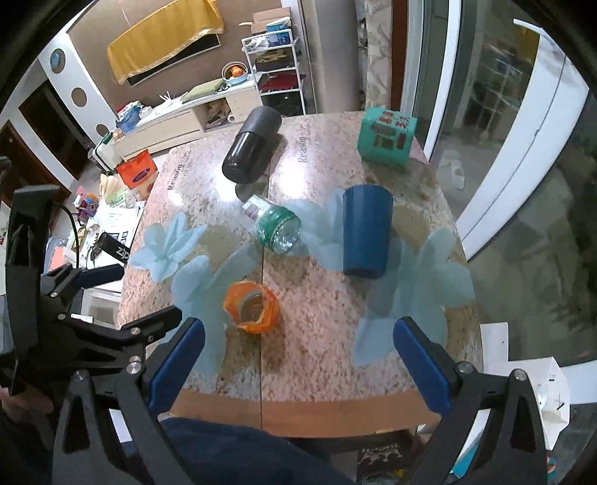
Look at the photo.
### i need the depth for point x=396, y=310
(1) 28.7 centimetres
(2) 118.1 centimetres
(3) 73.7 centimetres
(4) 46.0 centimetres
(1) 28.7 centimetres

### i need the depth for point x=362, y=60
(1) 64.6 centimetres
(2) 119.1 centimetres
(2) 119.1 centimetres

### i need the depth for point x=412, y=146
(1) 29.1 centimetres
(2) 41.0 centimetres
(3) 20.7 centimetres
(2) 41.0 centimetres

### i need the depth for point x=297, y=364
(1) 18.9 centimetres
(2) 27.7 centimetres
(2) 27.7 centimetres

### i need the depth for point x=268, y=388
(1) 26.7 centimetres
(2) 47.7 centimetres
(1) 26.7 centimetres

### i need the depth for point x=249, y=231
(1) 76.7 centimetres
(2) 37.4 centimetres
(2) 37.4 centimetres

